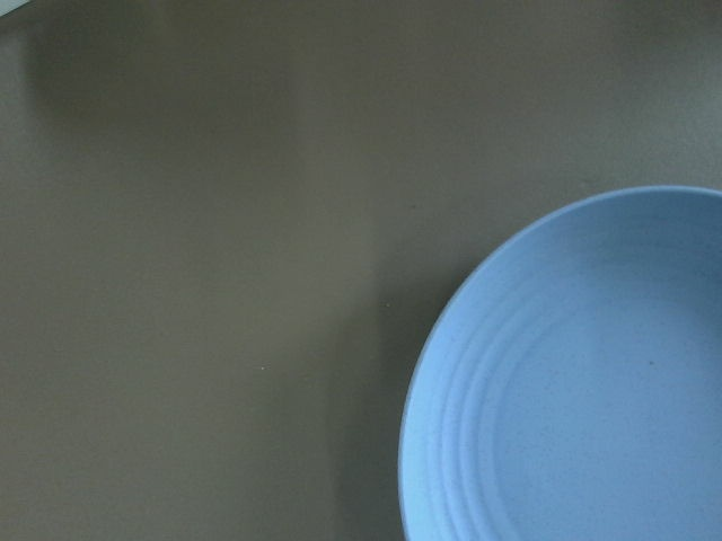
**Question:** How far from the camera would you say pixel (539, 193) is? [m]
**Answer:** 0.247 meters.

**Question:** i need the depth for pixel (299, 459)
[m]
**Answer:** 0.233 meters.

**Question:** What's the distance between pixel (354, 45) and pixel (299, 459)? [m]
**Answer:** 0.193 meters.

**Question:** what is distance between pixel (539, 193) and pixel (262, 99)
[m]
**Answer:** 0.137 meters.

